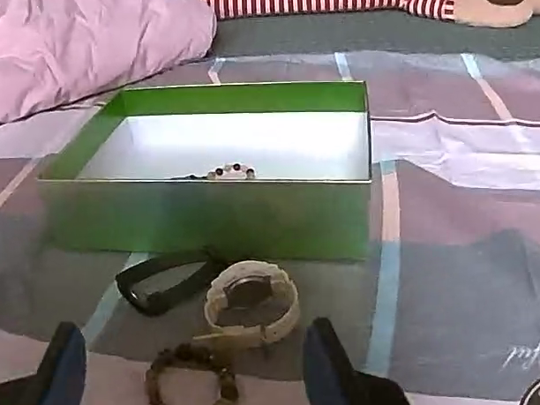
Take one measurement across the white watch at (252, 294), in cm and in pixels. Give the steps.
True span ≈ 6.2 cm
Edge pixels: (243, 348), (258, 260)
Span in pixels = sqrt((258 - 243)^2 + (348 - 260)^2) = 89 px
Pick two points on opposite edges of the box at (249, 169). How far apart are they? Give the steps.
True span ≈ 30.7 cm
Edge pixels: (42, 169), (370, 169)
Span in pixels = 370 - 42 = 328 px
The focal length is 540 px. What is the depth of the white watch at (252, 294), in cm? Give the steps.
Depth = focal length * true span / span in pixels = 540 * 6.2 / 89 = 37.6 cm
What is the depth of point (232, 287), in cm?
37.3
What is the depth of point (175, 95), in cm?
59.2
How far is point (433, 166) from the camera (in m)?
0.515
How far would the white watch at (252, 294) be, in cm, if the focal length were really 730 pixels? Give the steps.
Depth = focal length * true span / span in pixels = 730 * 6.2 / 89 = 50.9 cm
